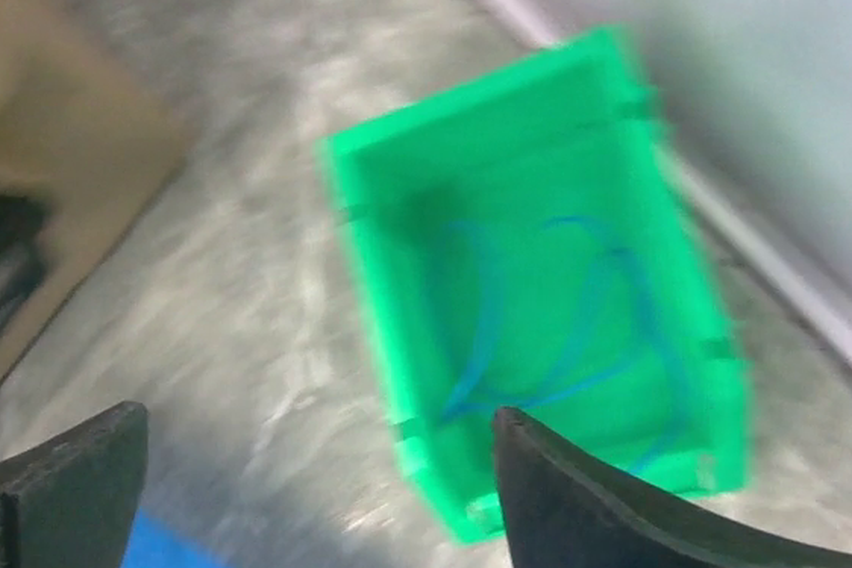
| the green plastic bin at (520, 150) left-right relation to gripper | Right |
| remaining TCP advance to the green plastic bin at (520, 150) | 18.2 cm |
